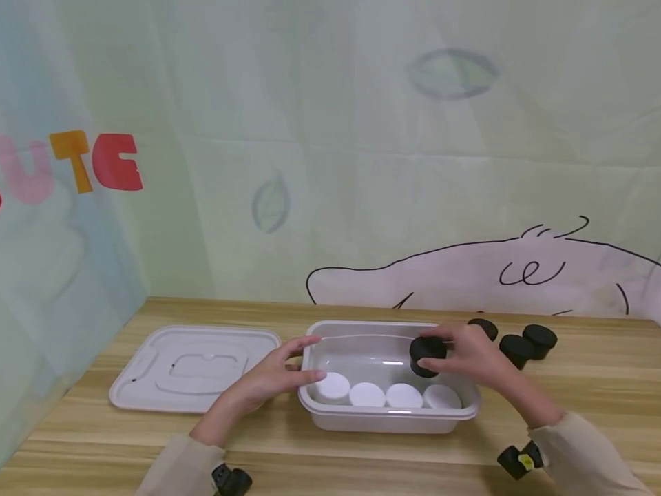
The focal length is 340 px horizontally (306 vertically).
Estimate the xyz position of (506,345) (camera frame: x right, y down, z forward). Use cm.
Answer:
(28.4, 17.5, 54.5)

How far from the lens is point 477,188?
20.98 inches

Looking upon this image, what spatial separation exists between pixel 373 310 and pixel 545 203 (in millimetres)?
357

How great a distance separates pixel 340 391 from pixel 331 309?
231 mm

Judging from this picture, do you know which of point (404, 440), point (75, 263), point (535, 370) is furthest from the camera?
point (535, 370)

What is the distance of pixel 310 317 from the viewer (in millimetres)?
639

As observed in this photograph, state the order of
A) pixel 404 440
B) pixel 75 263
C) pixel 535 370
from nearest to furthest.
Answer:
pixel 404 440, pixel 75 263, pixel 535 370

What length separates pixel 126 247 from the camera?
0.58m

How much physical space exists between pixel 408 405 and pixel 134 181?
0.55 meters

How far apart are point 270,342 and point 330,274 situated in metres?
0.17

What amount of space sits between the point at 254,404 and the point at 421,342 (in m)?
0.24

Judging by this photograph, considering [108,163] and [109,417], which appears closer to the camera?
[109,417]

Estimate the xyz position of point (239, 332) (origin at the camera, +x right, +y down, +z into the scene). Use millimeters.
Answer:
(-156, 161, 576)

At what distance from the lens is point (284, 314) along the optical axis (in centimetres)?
63.4

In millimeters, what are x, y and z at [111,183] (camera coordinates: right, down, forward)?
(-345, -112, 527)

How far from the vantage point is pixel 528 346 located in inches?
21.24

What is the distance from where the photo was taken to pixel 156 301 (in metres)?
0.67

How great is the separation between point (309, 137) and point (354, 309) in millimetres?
364

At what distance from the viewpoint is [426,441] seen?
42.5cm

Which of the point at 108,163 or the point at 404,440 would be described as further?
the point at 108,163

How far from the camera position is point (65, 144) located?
1.452ft

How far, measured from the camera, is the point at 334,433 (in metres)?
0.43

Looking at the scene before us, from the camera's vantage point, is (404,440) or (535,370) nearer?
(404,440)
